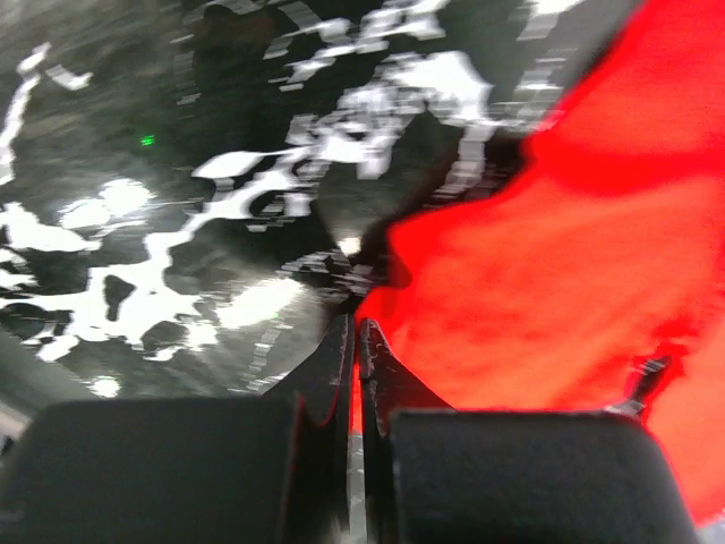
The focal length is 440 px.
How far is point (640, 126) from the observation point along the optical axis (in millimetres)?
154

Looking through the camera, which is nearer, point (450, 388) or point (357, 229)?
point (357, 229)

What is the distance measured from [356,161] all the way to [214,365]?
89 mm

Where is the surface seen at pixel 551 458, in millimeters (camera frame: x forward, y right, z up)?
(32, 14, -13)

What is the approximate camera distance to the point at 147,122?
0.11 m

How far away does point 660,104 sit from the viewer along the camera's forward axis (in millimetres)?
151

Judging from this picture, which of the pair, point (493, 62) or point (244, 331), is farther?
point (244, 331)

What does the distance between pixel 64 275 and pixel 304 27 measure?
3.77 inches

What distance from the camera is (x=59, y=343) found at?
13.7 cm

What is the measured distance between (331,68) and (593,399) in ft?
0.71

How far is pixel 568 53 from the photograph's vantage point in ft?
0.44

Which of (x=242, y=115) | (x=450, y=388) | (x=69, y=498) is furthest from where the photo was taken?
(x=450, y=388)

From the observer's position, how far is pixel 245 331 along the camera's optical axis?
0.509 feet

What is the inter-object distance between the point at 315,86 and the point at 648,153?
0.12 meters

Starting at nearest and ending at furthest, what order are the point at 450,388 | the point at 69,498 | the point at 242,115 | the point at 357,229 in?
the point at 69,498 < the point at 242,115 < the point at 357,229 < the point at 450,388

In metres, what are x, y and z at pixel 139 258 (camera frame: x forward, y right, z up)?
(0.129, -0.066, 0.005)

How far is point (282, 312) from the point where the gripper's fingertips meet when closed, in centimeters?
2.8

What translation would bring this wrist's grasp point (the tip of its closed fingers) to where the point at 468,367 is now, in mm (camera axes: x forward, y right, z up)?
(51, 49, -22)

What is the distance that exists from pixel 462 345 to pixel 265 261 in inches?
3.77

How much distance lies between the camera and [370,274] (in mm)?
157

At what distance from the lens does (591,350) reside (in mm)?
215

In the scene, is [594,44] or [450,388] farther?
[450,388]

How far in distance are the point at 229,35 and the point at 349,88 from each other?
3.3cm

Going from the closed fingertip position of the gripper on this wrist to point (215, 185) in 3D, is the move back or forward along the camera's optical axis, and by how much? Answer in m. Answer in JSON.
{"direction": "back", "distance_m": 0.025}

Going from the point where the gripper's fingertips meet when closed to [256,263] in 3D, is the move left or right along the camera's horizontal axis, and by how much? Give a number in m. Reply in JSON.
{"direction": "left", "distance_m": 0.033}

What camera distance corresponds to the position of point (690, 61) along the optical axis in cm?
14.5

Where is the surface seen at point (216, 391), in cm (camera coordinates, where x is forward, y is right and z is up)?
(16.7, -5.6, -4.4)
